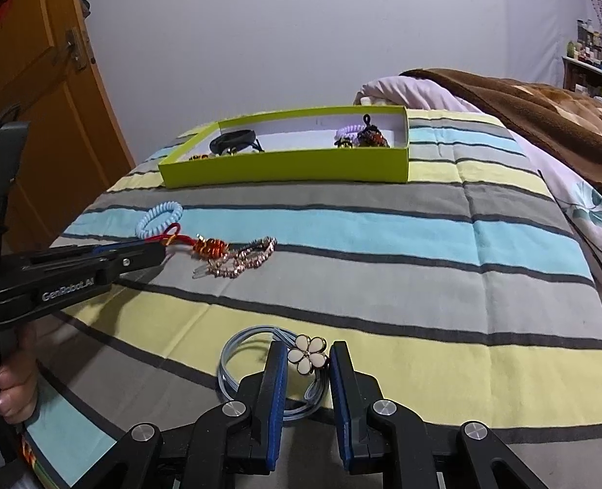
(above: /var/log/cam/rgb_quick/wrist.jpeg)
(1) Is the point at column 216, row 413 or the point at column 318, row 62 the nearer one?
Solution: the point at column 216, row 413
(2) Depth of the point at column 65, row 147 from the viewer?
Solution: 87.9 cm
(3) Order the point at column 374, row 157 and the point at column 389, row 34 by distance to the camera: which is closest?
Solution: the point at column 374, row 157
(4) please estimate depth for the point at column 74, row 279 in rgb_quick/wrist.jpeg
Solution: 11.6 cm
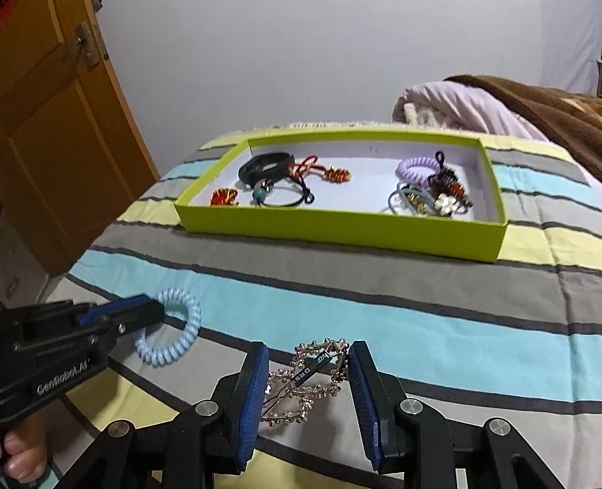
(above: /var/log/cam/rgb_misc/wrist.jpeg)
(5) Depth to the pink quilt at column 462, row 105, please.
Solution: 48.1 cm
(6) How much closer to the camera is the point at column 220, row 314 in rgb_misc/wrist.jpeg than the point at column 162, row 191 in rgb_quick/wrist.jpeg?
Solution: 14.2 cm
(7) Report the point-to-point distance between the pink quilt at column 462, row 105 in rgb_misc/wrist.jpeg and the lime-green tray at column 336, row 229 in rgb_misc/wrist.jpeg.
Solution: 47.8 cm
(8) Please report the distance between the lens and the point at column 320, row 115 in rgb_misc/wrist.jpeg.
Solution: 124.3 cm
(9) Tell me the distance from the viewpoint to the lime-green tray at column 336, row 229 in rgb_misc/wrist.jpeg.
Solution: 21.2 cm
